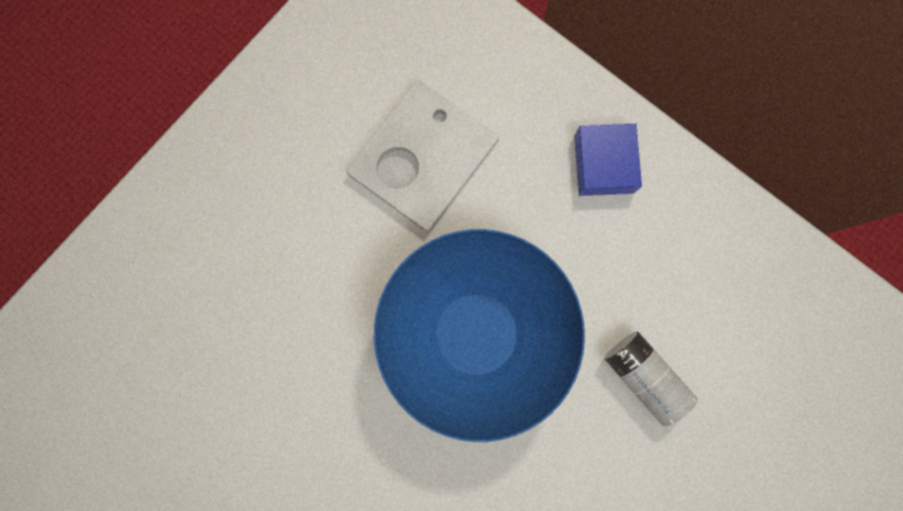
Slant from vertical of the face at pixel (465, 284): 41°
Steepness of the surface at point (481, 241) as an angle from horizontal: 70°
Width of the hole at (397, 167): 0.027 m
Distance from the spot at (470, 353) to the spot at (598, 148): 0.148 m
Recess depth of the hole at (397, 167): 0.008 m
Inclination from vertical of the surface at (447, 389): 38°
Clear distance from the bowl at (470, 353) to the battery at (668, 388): 0.034 m
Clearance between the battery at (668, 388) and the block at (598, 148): 0.086 m
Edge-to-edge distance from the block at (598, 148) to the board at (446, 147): 0.049 m
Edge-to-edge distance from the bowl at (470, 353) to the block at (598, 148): 0.063 m
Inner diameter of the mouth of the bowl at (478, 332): 0.108 m
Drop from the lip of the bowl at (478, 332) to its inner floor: 0.052 m
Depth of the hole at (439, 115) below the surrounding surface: 0.008 m
